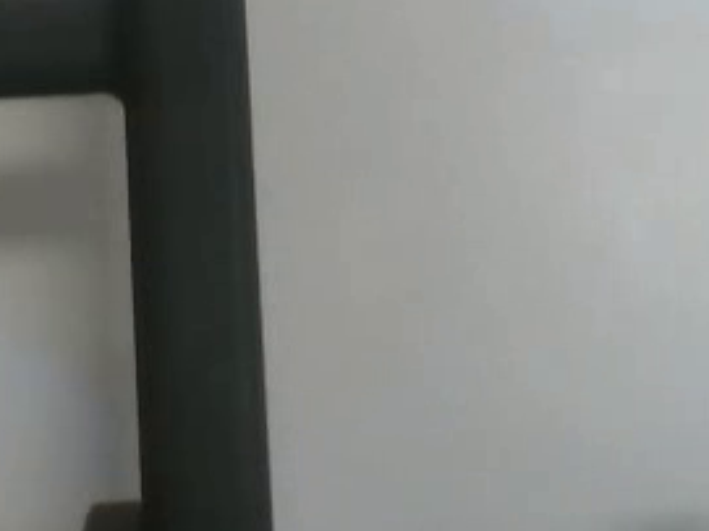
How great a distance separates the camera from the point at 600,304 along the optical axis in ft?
0.83

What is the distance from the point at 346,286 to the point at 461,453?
32 mm

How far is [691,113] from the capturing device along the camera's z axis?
0.26m

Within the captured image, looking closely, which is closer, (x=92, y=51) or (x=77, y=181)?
(x=92, y=51)

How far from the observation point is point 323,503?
0.25 m

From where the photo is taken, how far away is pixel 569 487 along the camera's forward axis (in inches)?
9.81

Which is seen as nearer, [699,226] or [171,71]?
[171,71]

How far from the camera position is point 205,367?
16.0 centimetres

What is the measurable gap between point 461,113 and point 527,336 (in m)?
0.04

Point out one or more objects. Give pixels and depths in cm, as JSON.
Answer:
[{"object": "black T-handle", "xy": [192, 236], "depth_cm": 16.1}]

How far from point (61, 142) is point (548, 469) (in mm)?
93

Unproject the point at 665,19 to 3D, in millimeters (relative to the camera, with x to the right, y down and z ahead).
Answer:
(49, -39, 258)

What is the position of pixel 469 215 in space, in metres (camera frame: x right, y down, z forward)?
(0.018, -0.008, 0.254)

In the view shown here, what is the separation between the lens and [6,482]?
0.25m

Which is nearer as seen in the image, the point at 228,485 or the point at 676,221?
the point at 228,485

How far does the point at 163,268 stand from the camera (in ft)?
0.53

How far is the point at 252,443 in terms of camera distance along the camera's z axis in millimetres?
163

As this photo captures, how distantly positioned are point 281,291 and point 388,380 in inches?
0.87
